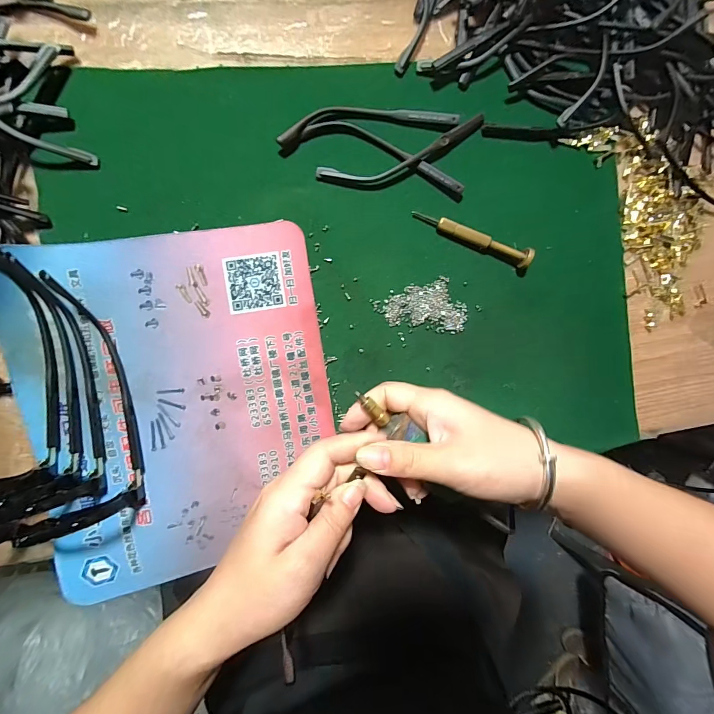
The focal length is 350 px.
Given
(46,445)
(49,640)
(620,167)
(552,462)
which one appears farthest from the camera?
(49,640)

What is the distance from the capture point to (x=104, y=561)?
24.1cm

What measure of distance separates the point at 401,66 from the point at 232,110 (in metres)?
0.125

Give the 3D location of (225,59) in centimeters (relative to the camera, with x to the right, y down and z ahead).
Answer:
(-9.1, -20.4, 24.2)

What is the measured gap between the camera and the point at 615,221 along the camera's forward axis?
0.285 meters

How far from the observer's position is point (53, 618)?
0.602 metres

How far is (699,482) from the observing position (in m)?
1.043

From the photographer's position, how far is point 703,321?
0.982 ft

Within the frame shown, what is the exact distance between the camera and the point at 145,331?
0.787 ft

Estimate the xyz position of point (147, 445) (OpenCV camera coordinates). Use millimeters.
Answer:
(-144, 61, 243)

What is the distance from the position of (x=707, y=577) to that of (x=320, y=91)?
38.8 centimetres

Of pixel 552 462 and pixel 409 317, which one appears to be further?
pixel 409 317

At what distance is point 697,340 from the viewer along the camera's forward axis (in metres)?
0.300

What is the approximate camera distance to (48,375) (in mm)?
227

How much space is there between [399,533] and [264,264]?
0.950ft

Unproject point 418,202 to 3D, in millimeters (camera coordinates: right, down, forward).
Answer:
(46, -115, 264)

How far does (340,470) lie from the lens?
211 millimetres

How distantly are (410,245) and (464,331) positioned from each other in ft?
0.252

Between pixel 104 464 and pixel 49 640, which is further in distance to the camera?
pixel 49 640

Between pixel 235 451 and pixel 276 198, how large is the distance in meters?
0.182

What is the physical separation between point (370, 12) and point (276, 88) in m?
0.089

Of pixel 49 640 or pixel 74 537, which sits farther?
pixel 49 640

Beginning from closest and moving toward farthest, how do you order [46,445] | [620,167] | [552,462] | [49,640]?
[552,462]
[46,445]
[620,167]
[49,640]
